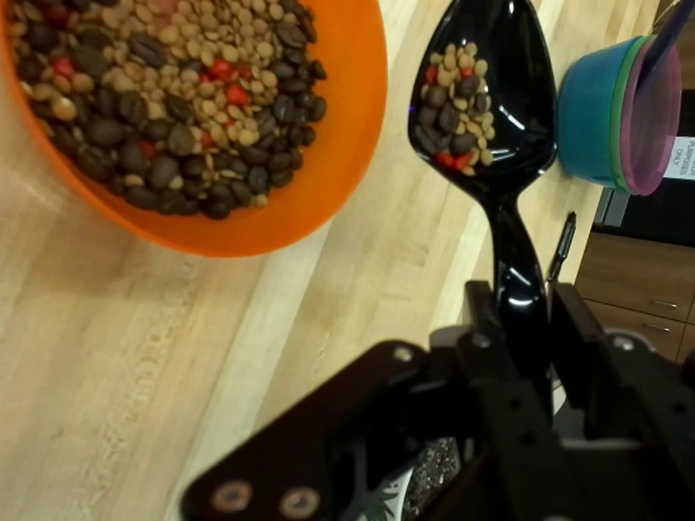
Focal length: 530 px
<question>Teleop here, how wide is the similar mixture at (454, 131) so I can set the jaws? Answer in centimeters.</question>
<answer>2.3cm.</answer>
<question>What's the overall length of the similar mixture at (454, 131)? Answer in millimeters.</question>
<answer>39mm.</answer>
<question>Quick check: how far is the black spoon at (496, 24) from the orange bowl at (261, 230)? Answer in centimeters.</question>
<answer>10.2cm.</answer>
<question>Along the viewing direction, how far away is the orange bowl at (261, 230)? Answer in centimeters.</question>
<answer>18.2cm.</answer>
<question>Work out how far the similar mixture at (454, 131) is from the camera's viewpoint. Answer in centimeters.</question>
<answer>16.8cm.</answer>
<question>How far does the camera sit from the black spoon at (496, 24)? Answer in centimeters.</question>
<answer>16.5cm.</answer>
